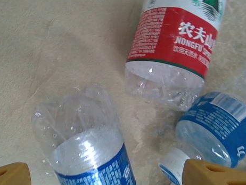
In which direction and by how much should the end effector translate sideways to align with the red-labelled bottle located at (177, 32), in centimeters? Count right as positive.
+4.8
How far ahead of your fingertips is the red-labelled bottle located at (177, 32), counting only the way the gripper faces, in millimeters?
73
